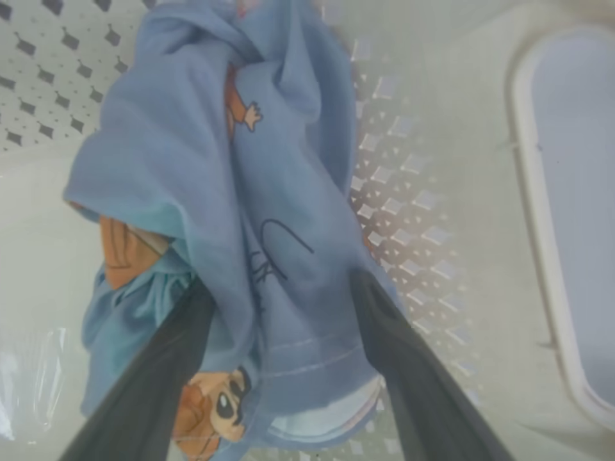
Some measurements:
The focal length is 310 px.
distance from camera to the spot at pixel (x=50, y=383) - 15 cm
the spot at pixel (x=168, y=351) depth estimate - 7 cm
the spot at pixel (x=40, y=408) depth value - 15 cm
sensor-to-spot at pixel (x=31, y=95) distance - 11 cm
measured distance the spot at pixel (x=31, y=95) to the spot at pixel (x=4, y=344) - 13 cm
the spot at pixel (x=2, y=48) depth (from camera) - 9 cm
